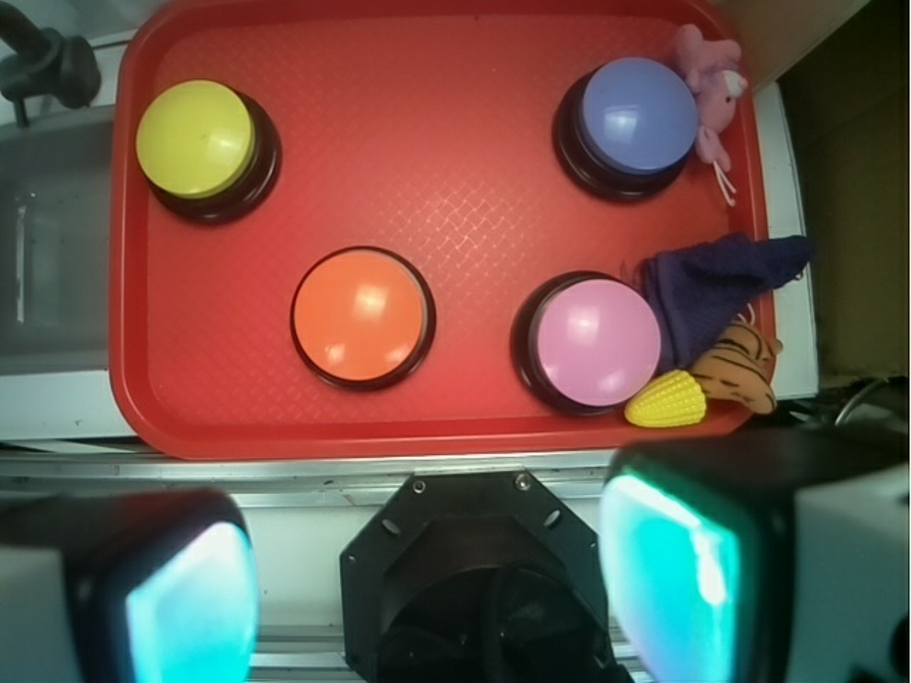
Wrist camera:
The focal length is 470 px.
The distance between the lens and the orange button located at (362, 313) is 10 inches.
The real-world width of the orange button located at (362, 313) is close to 3 inches.
